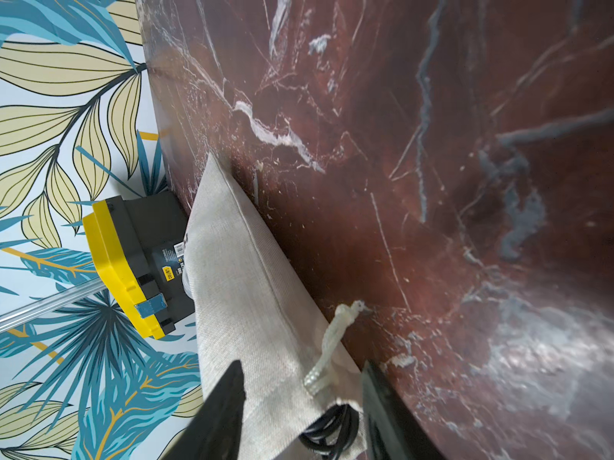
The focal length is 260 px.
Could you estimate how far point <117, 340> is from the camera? 80.3 cm from the camera.
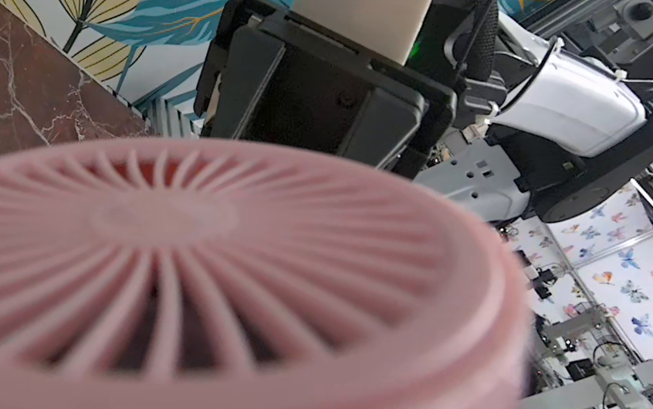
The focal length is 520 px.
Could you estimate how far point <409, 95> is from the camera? 21.2 cm from the camera.
